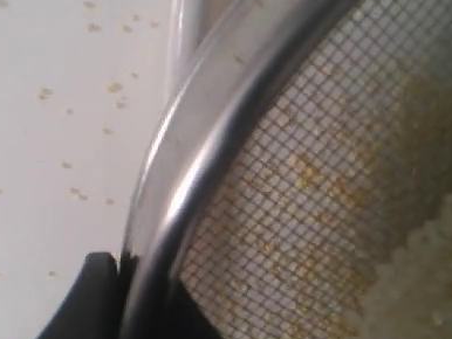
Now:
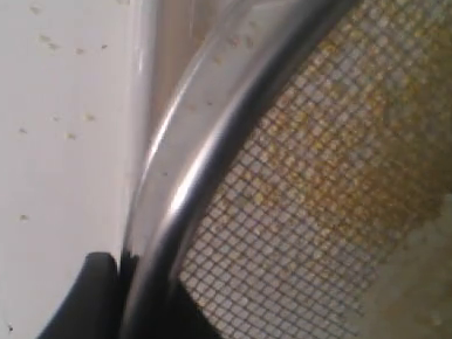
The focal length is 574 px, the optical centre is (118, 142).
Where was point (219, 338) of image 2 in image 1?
on the gripper
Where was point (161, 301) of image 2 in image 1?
on the gripper
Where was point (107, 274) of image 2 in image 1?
on the gripper
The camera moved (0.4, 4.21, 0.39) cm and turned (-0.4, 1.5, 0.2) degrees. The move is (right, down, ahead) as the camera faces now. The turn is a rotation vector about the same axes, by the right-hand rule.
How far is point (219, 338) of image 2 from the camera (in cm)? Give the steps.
Same point in image 1: it moves with the camera, so can't triangulate
Depth by eye ~ 8.4 cm
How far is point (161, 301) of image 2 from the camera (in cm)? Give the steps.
Same point in image 1: it moves with the camera, so can't triangulate
Depth by eye ~ 9.2 cm
